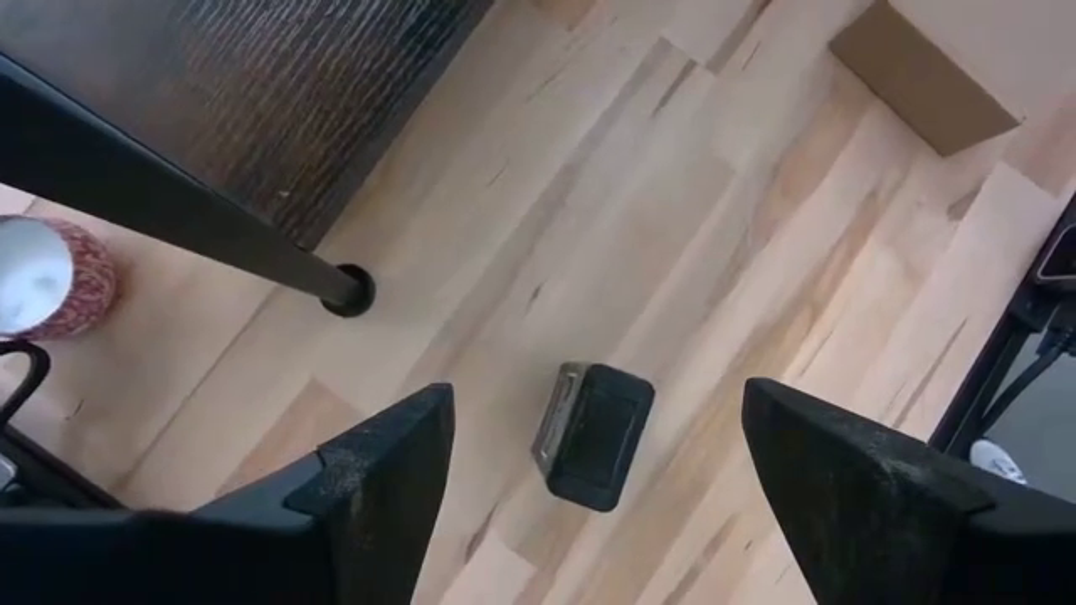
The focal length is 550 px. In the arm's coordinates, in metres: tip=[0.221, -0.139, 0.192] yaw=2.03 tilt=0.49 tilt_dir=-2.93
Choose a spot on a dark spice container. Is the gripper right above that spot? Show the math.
Dark spice container: at (592, 432)
Spot straight below the gripper: (516, 385)
Offset right in the picture ≈ 0.026 m
Offset up in the picture ≈ -0.018 m
Picture right, in the arm's axes = (cos(yaw), sin(yaw)) = (cos(2.03), sin(2.03)) = (-0.443, 0.896)
Picture up, in the arm's axes = (-sin(yaw), cos(yaw)) = (-0.896, -0.443)
Move = offset right × picture right + offset up × picture up = 0.026 × (-0.443, 0.896) + (-0.018) × (-0.896, -0.443) = (0.005, 0.031) m
Target = tip + move = (0.221, -0.139) + (0.005, 0.031) = (0.226, -0.108) m
Length of the move = √(0.005² + 0.031²) = 0.031 m
Lined up (within 0.02 m)? 0.031 ≥ 0.02, so no
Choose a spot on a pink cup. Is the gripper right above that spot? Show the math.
Pink cup: at (41, 276)
Spot straight below the gripper: (516, 385)
Offset right in the picture ≈ -0.226 m
Offset up in the picture ≈ 0.053 m
Picture right, in the arm's axes = (cos(yaw), sin(yaw)) = (cos(2.03), sin(2.03)) = (-0.443, 0.896)
Picture up, in the arm's axes = (-sin(yaw), cos(yaw)) = (-0.896, -0.443)
Move = offset right × picture right + offset up × picture up = -0.226 × (-0.443, 0.896) + 0.053 × (-0.896, -0.443) = (0.053, -0.226) m
Target = tip + move = (0.221, -0.139) + (0.053, -0.226) = (0.274, -0.365) m
Length of the move = √(0.053² + (-0.226)²) = 0.232 m
Lined up (within 0.02 m)? 0.232 ≥ 0.02, so no
